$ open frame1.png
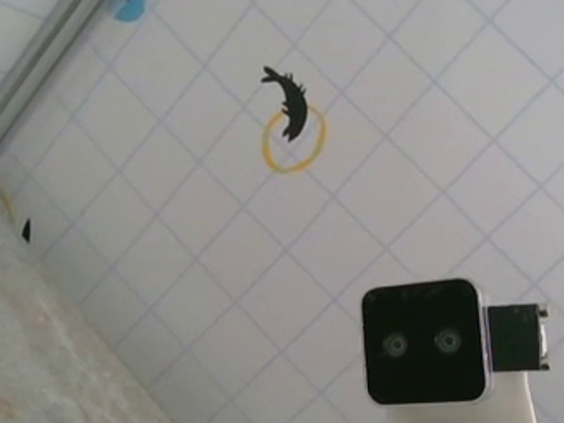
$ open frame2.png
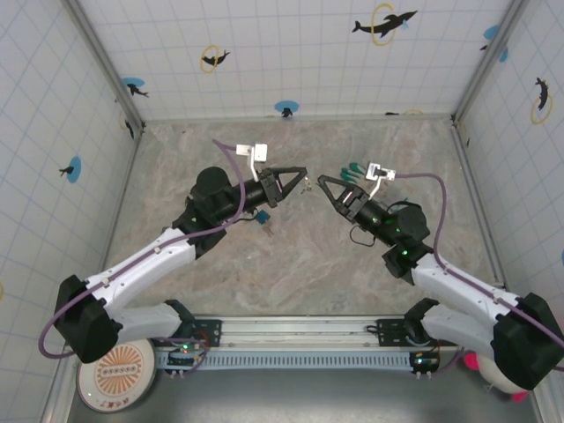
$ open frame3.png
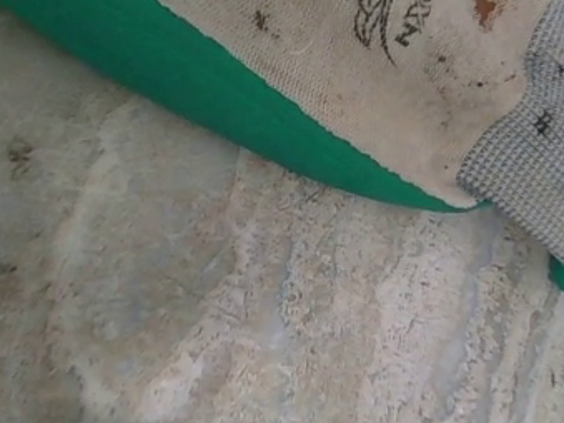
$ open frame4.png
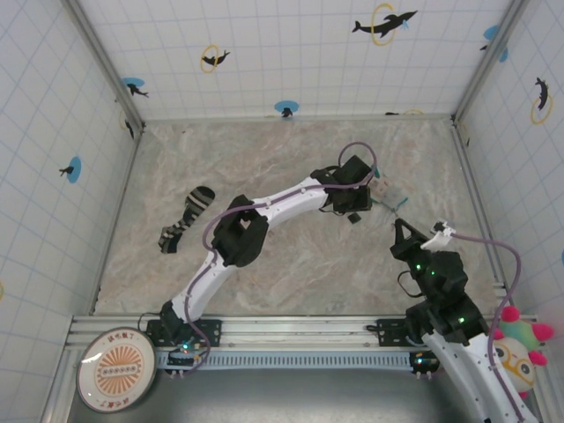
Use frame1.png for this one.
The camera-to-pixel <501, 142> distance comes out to 0.660 m.
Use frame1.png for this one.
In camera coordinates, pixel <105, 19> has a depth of 0.807 m.
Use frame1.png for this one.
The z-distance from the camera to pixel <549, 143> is 0.645 m.
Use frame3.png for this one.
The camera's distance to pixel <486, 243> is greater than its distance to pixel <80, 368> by 0.041 m.
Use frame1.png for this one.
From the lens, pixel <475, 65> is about 0.669 m away.
